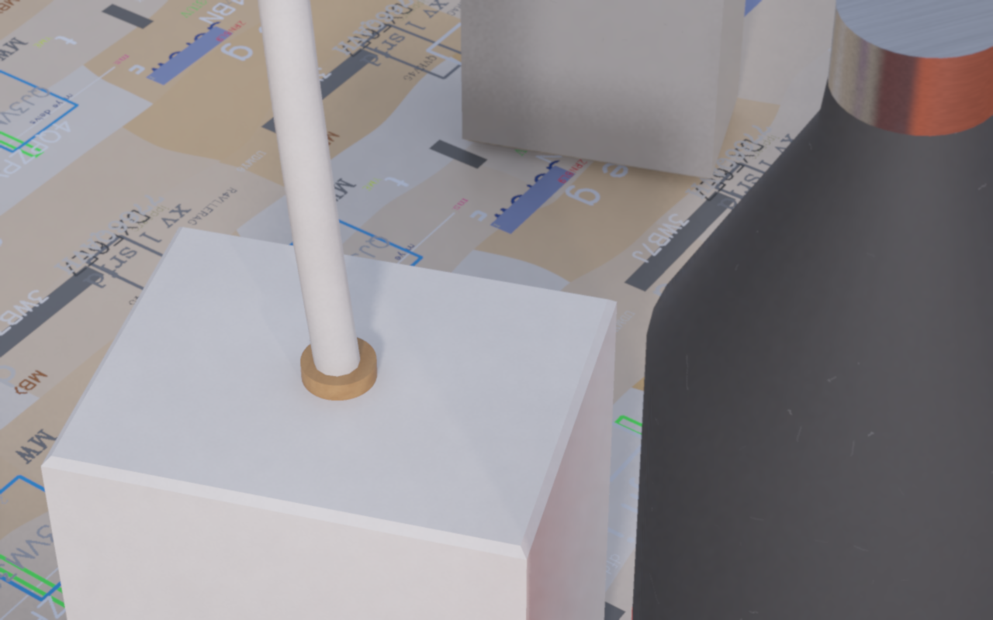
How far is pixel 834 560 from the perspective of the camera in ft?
1.443

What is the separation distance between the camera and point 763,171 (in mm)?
891

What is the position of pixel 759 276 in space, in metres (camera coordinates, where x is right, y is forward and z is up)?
(0.047, 0.436, 0.006)

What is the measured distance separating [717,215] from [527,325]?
0.270m

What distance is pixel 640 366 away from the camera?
2.661ft

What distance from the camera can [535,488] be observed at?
57.0cm

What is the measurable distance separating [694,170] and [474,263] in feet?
0.296

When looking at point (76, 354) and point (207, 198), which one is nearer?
point (76, 354)

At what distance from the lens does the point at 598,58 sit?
859mm

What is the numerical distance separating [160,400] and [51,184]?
31.1 centimetres

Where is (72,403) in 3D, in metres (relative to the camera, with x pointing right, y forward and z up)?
(-0.138, 0.798, -0.030)

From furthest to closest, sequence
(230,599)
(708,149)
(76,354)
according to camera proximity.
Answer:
(708,149), (76,354), (230,599)

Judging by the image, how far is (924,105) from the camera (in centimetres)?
40.8

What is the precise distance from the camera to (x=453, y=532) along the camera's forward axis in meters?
0.559

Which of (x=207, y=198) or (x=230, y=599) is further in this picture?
(x=207, y=198)

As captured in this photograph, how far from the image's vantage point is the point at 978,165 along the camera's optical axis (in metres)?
0.420

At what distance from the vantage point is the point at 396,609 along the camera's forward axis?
57.8cm

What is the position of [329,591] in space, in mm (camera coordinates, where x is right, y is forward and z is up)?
(-40, 581, -67)

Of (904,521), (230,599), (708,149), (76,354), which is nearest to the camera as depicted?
(904,521)

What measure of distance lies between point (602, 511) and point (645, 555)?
17.6cm

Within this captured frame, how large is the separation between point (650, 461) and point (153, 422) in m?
0.162

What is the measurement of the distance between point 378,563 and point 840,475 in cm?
16.7
